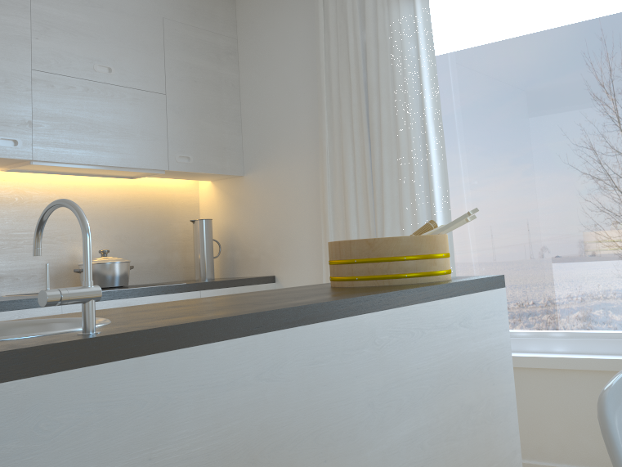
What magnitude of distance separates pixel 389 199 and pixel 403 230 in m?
0.17

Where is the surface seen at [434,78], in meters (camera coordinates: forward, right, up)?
(3.56, 0.62, 0.77)

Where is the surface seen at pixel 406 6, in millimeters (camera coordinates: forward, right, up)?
(3611, 491, 1158)

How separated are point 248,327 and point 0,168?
2499 mm

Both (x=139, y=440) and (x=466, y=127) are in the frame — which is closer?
(x=139, y=440)

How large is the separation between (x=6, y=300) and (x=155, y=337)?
200 cm

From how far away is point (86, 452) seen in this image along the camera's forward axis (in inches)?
41.6

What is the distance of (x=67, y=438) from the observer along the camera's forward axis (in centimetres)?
103

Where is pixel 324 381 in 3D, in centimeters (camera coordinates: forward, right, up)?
(152, 3, -30)

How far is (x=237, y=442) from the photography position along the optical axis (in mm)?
1300

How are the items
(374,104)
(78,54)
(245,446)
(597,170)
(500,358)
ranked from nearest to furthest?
(245,446) → (500,358) → (597,170) → (78,54) → (374,104)

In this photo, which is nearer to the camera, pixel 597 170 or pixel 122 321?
pixel 122 321

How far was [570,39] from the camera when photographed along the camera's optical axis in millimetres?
3260

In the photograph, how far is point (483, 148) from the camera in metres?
3.53

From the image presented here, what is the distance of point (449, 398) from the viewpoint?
1949 millimetres

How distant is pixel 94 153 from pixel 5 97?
1.65ft

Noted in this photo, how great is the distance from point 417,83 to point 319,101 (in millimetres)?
590

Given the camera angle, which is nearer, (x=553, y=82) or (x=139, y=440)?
(x=139, y=440)

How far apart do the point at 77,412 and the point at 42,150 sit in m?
2.47

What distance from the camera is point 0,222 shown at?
3515 millimetres

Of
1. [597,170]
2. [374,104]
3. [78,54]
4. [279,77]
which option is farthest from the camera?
[279,77]

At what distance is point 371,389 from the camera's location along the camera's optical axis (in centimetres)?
165

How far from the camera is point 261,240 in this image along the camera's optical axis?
4.27 metres
